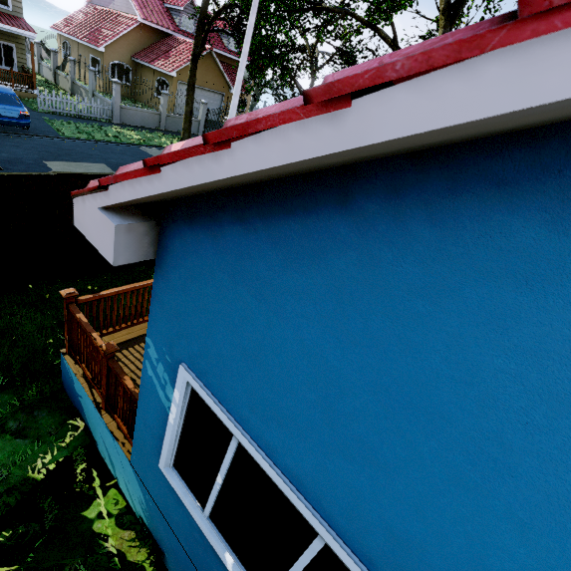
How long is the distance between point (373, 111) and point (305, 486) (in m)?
1.86

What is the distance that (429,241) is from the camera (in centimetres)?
111

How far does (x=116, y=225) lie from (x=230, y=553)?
8.67 ft

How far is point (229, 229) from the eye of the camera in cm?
170

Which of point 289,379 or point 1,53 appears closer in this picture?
point 289,379

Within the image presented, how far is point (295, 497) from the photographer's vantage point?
6.06 ft

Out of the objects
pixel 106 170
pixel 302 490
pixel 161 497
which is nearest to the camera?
pixel 302 490

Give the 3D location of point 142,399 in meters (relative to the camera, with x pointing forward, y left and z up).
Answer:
(2.99, 1.36, -1.07)

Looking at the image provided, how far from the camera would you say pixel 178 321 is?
225cm

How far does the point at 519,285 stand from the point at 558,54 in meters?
0.60

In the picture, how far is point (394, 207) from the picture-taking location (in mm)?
1150

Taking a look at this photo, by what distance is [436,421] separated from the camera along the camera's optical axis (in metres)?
1.25

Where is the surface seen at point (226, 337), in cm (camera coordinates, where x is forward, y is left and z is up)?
(195, 36, -31)

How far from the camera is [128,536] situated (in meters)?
3.88

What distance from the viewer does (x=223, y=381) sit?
6.80 ft

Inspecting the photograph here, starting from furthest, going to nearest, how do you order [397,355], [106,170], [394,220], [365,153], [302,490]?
[106,170]
[302,490]
[397,355]
[394,220]
[365,153]

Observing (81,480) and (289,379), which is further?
(81,480)

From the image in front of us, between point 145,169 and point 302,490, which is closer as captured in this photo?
point 145,169

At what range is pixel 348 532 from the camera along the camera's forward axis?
66.5 inches

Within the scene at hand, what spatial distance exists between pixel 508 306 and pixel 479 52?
71 cm

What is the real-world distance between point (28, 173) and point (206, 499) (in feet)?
18.8

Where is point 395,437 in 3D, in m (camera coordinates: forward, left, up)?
(1.38, -0.46, -0.64)

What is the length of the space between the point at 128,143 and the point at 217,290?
19374 mm
